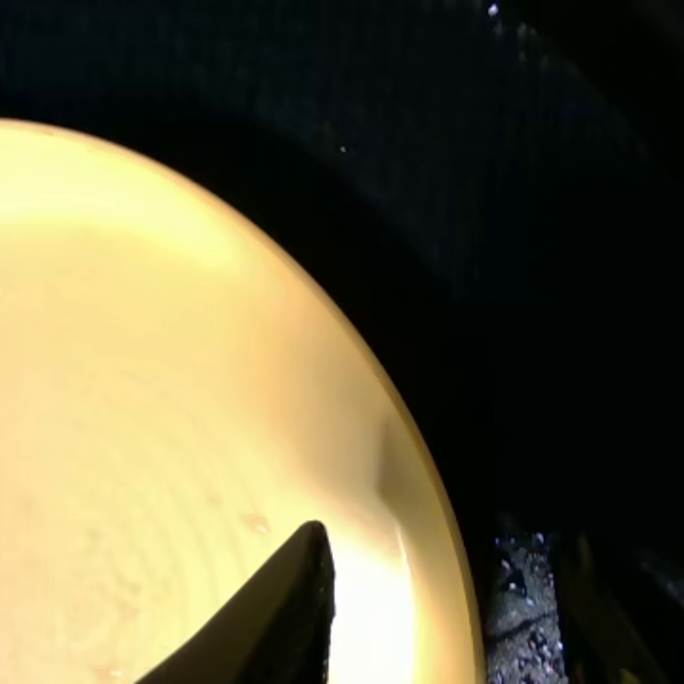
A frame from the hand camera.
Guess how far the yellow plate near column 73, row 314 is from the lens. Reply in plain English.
12.4cm or so.
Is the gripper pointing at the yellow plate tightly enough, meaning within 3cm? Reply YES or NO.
NO
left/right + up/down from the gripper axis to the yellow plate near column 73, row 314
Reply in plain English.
Move 7.2cm left and 2.4cm up.
